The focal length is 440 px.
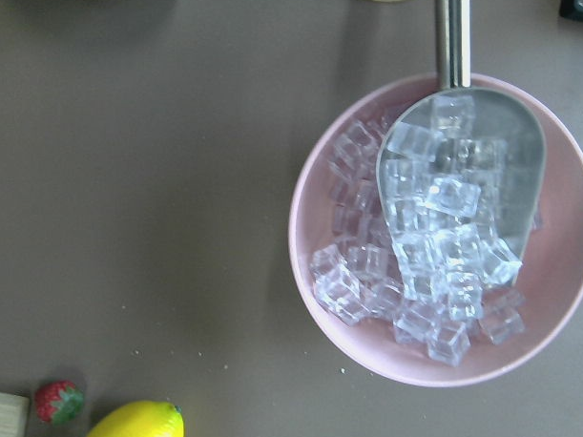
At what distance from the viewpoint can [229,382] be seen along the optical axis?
14.53 inches

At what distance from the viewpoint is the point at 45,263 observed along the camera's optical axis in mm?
355

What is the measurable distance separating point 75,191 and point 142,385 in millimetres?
168

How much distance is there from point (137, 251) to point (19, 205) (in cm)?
9.9

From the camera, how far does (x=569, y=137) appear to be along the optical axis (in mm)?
279

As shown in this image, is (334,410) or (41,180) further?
(334,410)

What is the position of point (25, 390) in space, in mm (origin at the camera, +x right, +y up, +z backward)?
(-217, -141, -358)

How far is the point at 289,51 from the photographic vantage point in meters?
0.36

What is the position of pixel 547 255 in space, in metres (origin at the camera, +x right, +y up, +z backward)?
(0.184, -0.026, -0.317)

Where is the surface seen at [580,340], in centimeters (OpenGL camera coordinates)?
(25.6, -10.8, -38.9)

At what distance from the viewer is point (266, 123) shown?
0.36 metres

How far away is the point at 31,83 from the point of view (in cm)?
34.7

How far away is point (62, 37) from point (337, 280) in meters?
0.28

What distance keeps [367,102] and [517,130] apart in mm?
91

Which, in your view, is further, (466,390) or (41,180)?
(466,390)

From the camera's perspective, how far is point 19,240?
35.2 centimetres

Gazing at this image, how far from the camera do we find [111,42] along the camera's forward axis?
35.0 cm

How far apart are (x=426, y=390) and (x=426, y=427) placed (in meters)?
0.03

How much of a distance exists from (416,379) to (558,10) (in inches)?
12.97

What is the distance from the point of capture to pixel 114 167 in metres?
0.35

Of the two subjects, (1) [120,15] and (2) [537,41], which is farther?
(2) [537,41]
